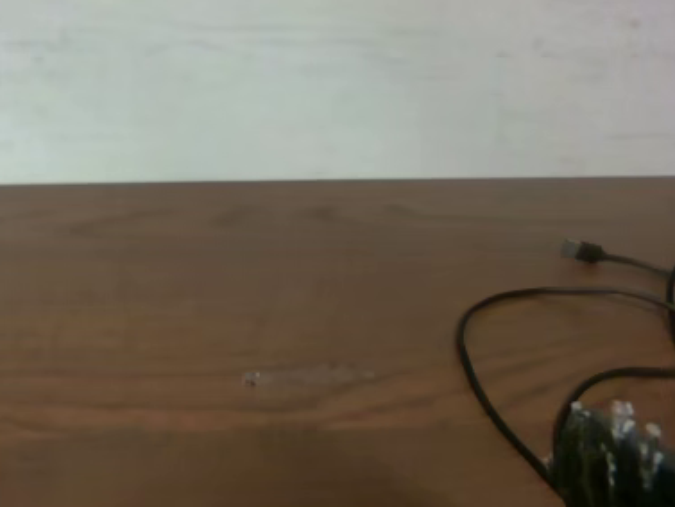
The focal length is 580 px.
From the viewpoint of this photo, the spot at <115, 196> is 56 centimeters away.
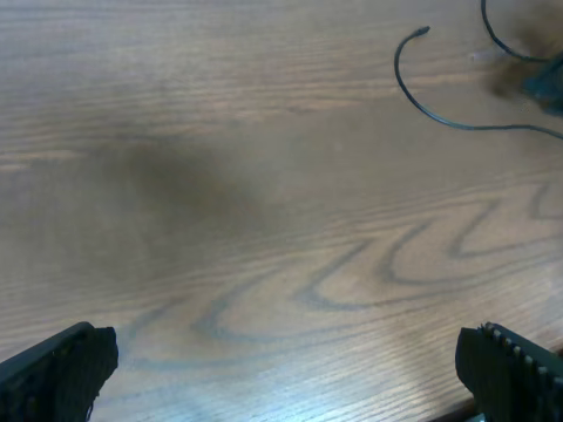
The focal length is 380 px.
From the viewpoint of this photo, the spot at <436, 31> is 58 centimeters away.
